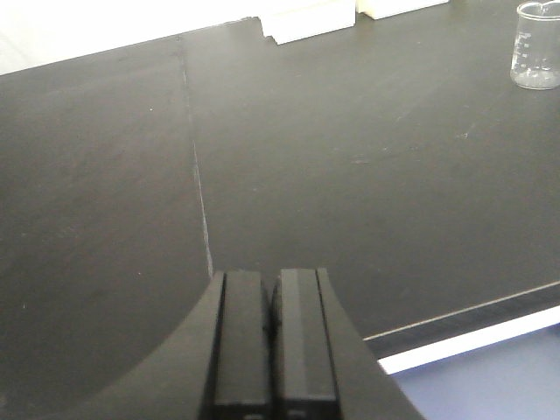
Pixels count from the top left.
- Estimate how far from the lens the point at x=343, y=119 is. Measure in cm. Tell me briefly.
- Somewhere near 46.0 centimetres.
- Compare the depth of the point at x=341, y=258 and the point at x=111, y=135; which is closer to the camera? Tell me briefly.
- The point at x=341, y=258, by the look of it.
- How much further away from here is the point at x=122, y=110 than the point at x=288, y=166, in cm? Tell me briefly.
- The gap is 17.9 centimetres.
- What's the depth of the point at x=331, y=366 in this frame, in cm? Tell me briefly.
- I'd estimate 7.9 centimetres.
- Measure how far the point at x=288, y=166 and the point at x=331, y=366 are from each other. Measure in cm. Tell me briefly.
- They're about 33.2 centimetres apart.
